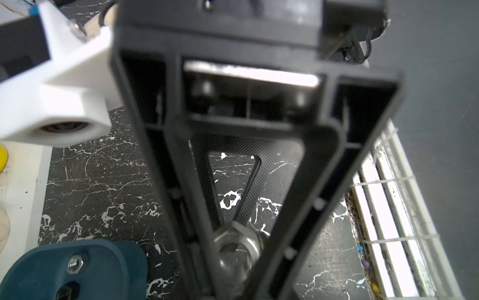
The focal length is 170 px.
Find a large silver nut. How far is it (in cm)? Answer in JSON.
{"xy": [78, 260], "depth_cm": 24.9}
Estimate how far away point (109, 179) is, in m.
0.294
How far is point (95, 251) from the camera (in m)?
0.258
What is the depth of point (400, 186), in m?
0.253
